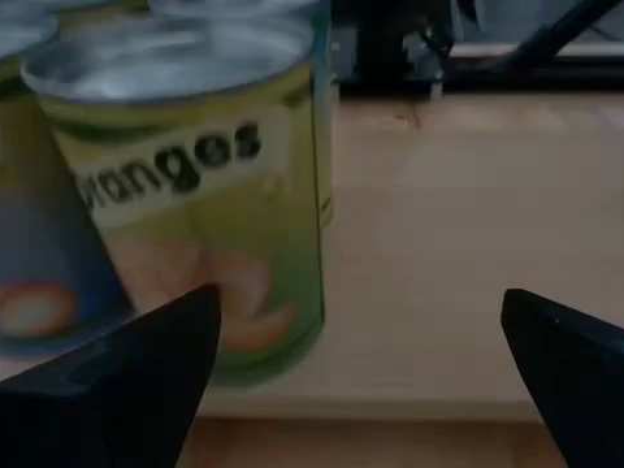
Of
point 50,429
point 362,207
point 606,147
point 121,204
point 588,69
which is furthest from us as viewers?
point 588,69

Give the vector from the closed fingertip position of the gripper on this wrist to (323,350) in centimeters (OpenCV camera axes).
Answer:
(-1.2, 2.2, 4.4)

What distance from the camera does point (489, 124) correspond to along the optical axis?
390mm

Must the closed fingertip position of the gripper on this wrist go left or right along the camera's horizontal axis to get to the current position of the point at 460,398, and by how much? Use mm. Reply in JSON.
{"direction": "right", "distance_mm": 33}

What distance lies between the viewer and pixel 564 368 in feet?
0.267

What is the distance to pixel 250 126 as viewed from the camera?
0.104 meters

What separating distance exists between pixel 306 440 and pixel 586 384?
0.402 feet

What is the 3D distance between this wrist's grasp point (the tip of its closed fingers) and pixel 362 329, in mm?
53

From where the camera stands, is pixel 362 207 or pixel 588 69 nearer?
pixel 362 207

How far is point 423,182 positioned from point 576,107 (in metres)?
0.290

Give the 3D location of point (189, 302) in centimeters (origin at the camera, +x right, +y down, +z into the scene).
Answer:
(-2.7, 1.5, 9.4)

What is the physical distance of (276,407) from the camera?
14.1 centimetres

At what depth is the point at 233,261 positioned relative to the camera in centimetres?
12.7

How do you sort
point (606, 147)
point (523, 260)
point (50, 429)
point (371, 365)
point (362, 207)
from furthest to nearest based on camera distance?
1. point (606, 147)
2. point (362, 207)
3. point (523, 260)
4. point (371, 365)
5. point (50, 429)

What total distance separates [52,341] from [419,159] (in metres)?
0.206

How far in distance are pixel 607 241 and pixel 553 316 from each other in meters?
0.137

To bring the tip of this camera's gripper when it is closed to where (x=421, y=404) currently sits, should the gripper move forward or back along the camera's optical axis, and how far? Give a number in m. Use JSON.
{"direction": "forward", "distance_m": 0.027}

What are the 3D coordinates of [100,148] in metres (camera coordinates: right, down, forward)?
(-0.050, -0.020, 0.102)

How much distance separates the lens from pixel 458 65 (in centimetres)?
45.0

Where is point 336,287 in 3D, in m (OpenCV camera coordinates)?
(0.010, 0.023, 0.177)

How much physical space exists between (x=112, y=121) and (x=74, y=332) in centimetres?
9.2

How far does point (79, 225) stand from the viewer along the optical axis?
0.455 feet

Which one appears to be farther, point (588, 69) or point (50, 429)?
point (588, 69)

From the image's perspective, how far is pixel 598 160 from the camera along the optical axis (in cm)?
24.2

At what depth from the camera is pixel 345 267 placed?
18.6 centimetres

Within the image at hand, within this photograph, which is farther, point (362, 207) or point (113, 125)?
point (362, 207)
